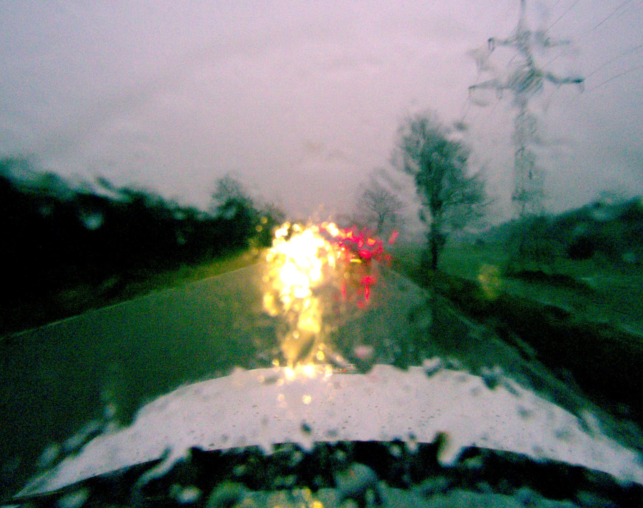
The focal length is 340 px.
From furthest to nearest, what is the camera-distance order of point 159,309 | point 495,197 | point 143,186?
point 143,186, point 495,197, point 159,309

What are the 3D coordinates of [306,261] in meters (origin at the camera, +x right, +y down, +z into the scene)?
(-1.04, 0.54, 26.01)

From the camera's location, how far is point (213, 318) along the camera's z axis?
6695 mm

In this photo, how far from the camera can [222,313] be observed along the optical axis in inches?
284

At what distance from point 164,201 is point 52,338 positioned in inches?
837

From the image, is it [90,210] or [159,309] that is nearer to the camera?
[159,309]

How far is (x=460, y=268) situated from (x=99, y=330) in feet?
23.8

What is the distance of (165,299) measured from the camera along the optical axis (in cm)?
876

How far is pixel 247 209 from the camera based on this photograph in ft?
134

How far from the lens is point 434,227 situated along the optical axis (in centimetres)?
2396

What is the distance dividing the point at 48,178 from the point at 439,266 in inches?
933

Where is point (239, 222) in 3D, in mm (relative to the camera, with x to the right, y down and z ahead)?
(-8887, -3429, 37235)

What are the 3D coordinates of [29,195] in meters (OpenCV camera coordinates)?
(-10.00, -2.03, 12.08)

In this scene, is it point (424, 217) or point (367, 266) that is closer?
point (367, 266)

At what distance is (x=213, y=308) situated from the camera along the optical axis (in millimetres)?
7768

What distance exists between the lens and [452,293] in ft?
28.4

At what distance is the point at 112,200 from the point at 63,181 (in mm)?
2162

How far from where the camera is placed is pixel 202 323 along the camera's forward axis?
6316 millimetres

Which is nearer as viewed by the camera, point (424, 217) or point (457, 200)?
point (457, 200)

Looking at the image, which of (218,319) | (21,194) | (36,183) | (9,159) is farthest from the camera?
(36,183)

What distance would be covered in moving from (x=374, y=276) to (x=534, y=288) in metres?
22.5

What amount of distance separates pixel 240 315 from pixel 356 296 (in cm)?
972

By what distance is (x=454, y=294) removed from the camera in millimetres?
8567
